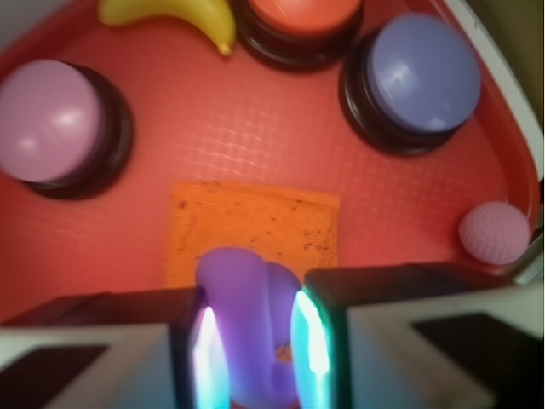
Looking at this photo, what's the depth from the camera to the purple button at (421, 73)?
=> It's roughly 5.8 in from the lens.
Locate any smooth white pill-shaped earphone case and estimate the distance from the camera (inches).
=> I can't spot any smooth white pill-shaped earphone case.
